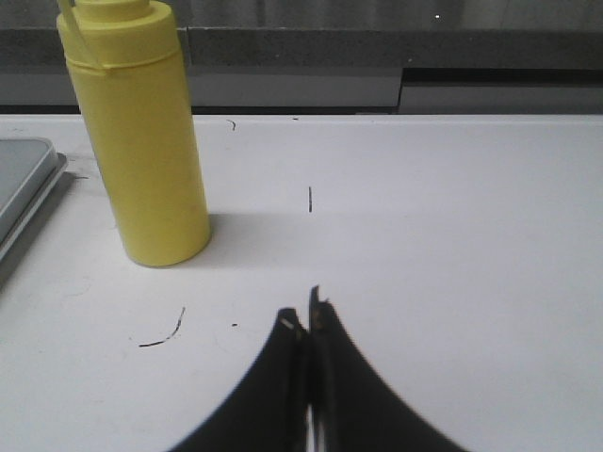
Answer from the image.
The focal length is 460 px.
How do the scale at (24, 183) and the point at (466, 141) compare, which is closer to the camera?
the scale at (24, 183)
What distance separates the point at (69, 201) from the camera?
15.5 in
Is the bottle at (141, 151) less than 20 in out from the lens? True or false?
true
Please verify whether the lens is less than 9 in from the point at (530, 272). True or false?
false
